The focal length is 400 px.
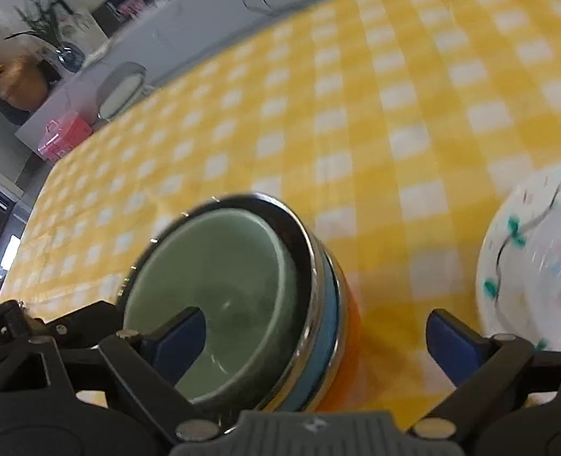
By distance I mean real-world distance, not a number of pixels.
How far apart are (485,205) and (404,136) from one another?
0.091m

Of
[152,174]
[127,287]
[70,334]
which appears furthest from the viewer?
[152,174]

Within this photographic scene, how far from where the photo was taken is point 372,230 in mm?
261

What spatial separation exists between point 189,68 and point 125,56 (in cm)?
36.6

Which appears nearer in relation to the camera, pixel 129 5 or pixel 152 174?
pixel 152 174

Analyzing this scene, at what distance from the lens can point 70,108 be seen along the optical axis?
2020mm

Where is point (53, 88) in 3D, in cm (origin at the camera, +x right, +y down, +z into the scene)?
(-141.0, -83.0, 209.1)

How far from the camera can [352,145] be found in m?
0.313

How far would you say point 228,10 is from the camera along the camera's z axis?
1.558m

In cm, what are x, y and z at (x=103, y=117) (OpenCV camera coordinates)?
(-71.7, -43.4, 147.1)

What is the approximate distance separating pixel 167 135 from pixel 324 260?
39.5 centimetres

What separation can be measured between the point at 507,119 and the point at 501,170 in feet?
0.155

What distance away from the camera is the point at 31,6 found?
1.653 metres

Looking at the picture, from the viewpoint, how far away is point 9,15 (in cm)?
169.0

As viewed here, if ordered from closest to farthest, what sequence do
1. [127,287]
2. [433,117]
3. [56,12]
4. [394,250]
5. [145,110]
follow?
[127,287] → [394,250] → [433,117] → [145,110] → [56,12]

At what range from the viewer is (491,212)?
22.0 centimetres

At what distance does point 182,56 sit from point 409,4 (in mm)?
1594

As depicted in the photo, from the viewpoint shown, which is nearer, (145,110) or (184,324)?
(184,324)

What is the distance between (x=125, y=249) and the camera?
0.413m

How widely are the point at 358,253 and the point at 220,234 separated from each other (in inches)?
3.94

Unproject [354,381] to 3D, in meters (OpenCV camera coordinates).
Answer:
(0.040, 0.086, 0.213)

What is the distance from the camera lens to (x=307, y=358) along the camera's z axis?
14.5cm

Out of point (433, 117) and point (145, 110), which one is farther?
point (145, 110)
